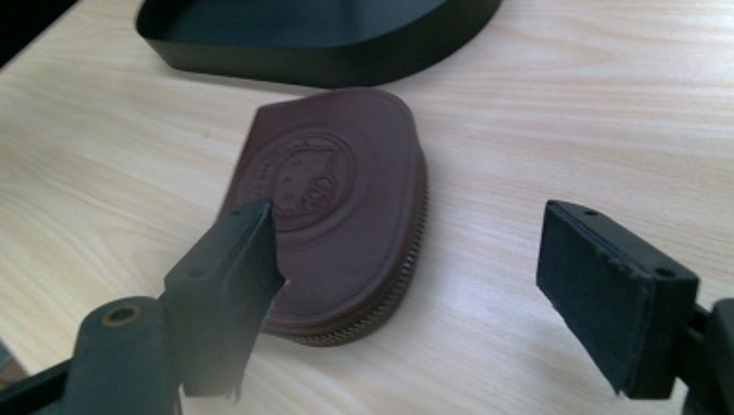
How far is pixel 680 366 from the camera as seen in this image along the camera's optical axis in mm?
67

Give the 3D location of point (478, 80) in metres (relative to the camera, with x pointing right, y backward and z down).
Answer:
(0.055, -0.199, -0.063)

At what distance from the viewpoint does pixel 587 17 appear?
0.641 ft

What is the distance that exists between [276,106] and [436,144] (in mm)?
78

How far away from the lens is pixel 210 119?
262mm

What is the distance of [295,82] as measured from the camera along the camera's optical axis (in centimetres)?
24.6

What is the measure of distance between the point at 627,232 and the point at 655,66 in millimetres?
131

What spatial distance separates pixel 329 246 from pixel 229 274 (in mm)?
76

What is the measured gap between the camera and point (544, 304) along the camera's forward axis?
13.7 centimetres

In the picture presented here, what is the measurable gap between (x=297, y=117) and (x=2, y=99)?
16.40 inches

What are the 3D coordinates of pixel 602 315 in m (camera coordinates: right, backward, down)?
(0.044, -0.076, 0.020)

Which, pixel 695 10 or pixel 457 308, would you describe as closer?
pixel 457 308

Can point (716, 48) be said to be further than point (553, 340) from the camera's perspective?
Yes

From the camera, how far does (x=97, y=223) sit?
0.246m

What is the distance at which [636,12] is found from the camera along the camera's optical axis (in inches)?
7.35

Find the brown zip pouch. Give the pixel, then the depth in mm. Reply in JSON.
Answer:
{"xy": [334, 204], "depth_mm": 155}

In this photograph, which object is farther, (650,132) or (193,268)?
(650,132)

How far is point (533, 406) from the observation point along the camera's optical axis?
0.402 feet
